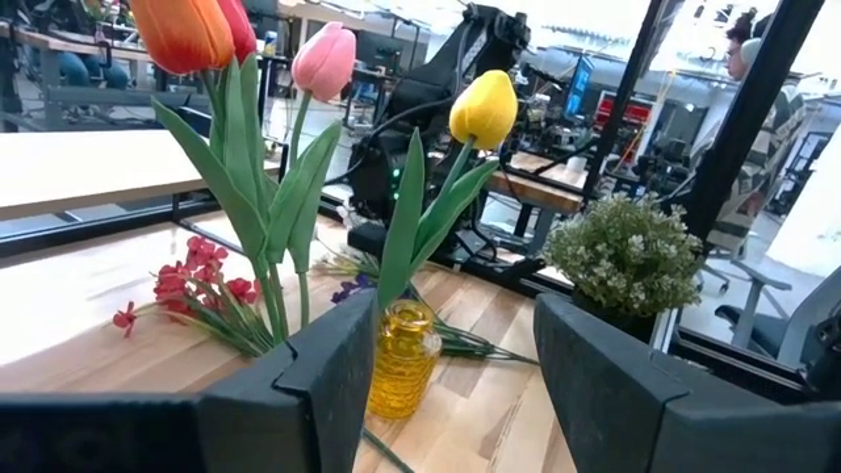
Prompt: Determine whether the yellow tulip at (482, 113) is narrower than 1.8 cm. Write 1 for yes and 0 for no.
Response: 0

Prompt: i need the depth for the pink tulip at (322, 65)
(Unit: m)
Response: about 0.240 m

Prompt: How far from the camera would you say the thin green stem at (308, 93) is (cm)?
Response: about 24.8 cm

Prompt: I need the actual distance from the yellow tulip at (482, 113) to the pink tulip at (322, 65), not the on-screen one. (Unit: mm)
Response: about 97 mm

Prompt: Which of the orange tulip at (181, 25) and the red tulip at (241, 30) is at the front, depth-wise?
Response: the orange tulip

